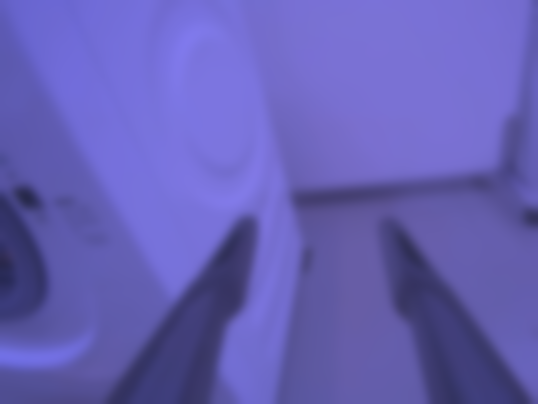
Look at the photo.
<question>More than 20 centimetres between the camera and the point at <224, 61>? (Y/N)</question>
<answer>Y</answer>
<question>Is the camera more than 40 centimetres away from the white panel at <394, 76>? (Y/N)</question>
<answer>Y</answer>
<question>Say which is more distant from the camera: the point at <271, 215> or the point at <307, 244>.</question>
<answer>The point at <307, 244>, by depth.</answer>
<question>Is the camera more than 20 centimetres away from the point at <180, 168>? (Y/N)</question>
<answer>Y</answer>
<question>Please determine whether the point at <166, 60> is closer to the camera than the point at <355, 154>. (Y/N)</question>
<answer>Y</answer>
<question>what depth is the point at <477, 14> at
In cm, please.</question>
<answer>Roughly 58.7 centimetres.</answer>
